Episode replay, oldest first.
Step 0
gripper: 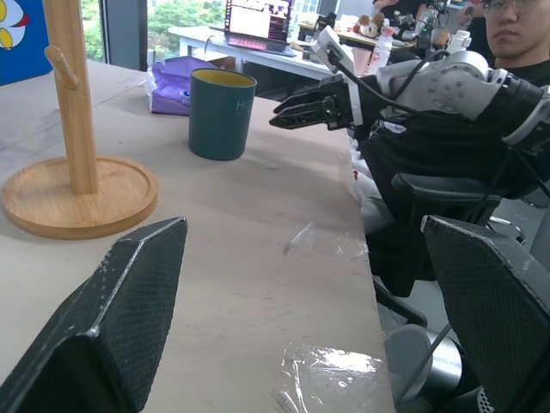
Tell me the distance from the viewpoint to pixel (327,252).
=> 30.6 centimeters
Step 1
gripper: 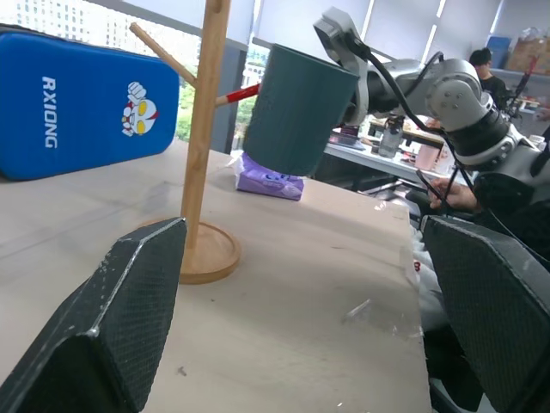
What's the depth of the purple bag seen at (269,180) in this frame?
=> 57.1 centimeters
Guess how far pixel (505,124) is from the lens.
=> 38.0 centimeters
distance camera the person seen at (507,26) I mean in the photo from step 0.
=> 78.1 centimeters
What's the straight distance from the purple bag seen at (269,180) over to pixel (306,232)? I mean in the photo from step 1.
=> 13.2 centimeters
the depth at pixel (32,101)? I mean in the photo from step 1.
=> 40.3 centimeters
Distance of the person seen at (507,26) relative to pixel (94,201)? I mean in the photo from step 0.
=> 95.1 centimeters
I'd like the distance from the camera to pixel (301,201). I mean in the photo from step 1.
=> 59.7 centimeters
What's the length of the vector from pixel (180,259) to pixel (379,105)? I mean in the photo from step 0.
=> 35.0 centimeters
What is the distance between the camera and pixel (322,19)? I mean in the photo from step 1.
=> 34.6 centimeters
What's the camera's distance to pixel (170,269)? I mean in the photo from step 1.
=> 8.7 centimeters
